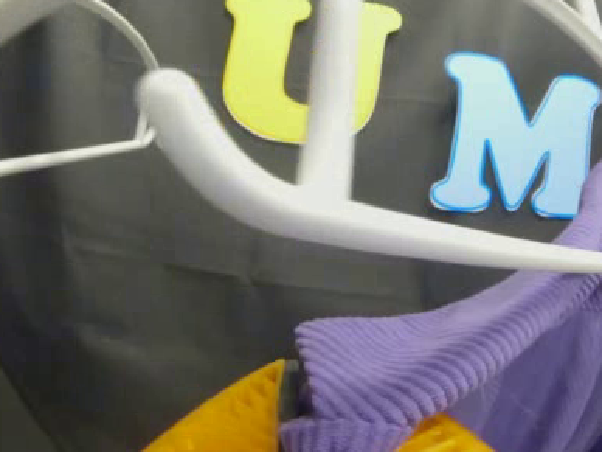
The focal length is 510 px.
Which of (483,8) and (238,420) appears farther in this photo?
(483,8)

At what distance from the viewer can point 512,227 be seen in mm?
935

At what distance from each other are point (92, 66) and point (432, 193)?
28.20 inches

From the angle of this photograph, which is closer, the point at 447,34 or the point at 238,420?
the point at 238,420

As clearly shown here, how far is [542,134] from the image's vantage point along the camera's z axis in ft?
2.92

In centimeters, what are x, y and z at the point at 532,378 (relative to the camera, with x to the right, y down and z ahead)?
(9.1, 7.5, 17.8)

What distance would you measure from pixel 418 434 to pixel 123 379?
39.31 inches

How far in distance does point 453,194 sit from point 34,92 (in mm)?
856

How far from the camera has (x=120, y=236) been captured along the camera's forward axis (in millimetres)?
878

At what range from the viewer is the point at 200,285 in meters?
0.88

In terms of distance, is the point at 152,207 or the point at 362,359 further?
the point at 152,207

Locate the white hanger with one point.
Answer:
[300,194]

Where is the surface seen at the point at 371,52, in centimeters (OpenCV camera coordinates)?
(14.0, -37.9, 89.8)

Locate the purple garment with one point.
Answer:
(548, 367)

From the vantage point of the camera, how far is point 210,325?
2.958 ft

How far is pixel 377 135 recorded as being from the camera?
933 millimetres

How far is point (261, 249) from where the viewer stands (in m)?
0.86

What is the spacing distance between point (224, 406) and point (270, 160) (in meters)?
0.83

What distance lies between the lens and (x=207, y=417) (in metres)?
0.11
